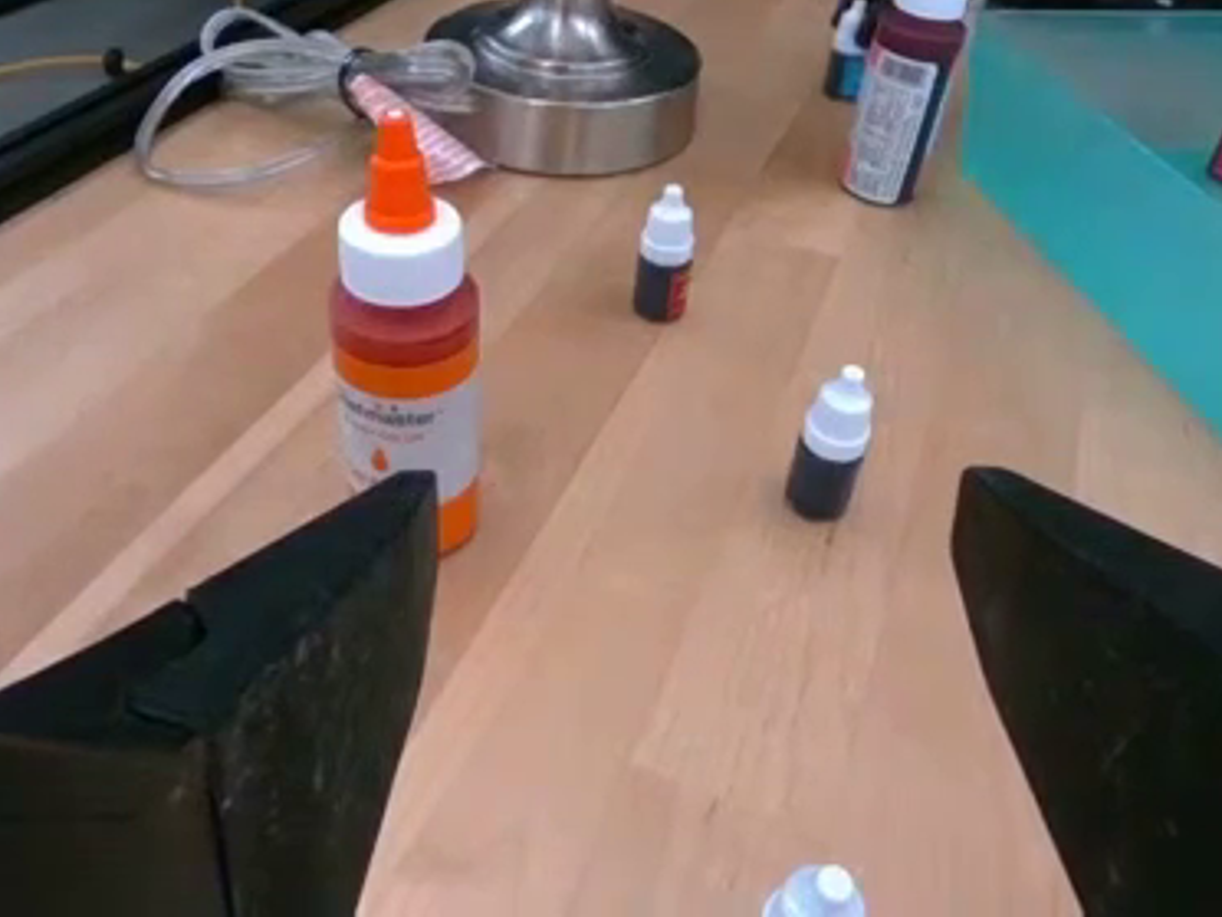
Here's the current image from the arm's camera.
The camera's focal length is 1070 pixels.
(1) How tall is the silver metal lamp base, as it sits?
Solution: 3.7 cm
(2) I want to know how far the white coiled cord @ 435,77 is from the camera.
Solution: 42.6 cm
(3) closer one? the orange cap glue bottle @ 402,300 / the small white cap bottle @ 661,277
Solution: the orange cap glue bottle
